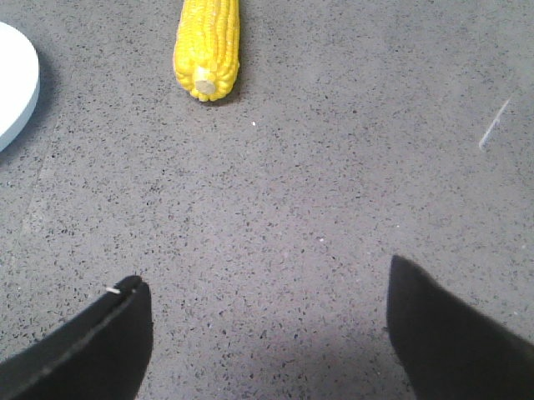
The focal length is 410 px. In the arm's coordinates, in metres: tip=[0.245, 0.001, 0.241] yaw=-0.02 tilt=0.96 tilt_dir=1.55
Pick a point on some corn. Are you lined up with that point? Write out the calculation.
Corn: pixel (206, 47)
Going straight down, the gripper lands at: (277, 386)
Error right in the image ≈ -0.045 m
Error up in the image ≈ 0.222 m
Image right, in the arm's axes = (cos(yaw), sin(yaw)) = (cos(-0.02), sin(-0.02)) = (1.000, -0.020)
Image up, in the arm's axes = (-sin(yaw), cos(yaw)) = (0.020, 1.000)
Move = error right * image right + error up * image up = -0.045 * (1.000, -0.020) + 0.222 * (0.020, 1.000) = (-0.041, 0.223) m
New position = tip + move = (0.245, 0.001) + (-0.041, 0.223) = (0.204, 0.224) m
Length of the move = sqrt((-0.041)^2 + 0.223^2) = 0.227 m
Lined up (within 0.02 m)? 0.227 >= 0.02, so no
